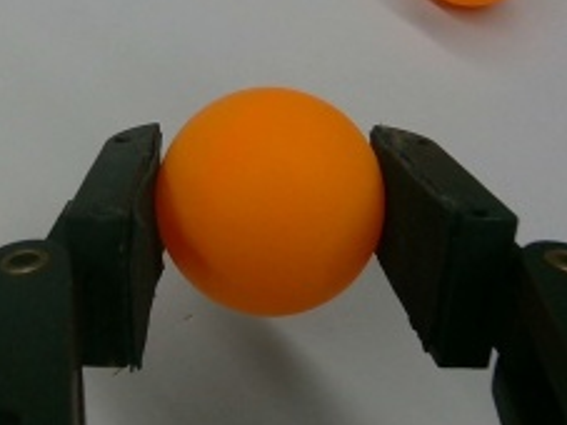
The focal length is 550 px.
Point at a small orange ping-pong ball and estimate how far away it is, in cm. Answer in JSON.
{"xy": [268, 181], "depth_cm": 7.4}
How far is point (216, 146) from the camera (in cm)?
7.9
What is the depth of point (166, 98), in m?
0.170
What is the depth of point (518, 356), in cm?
6.6
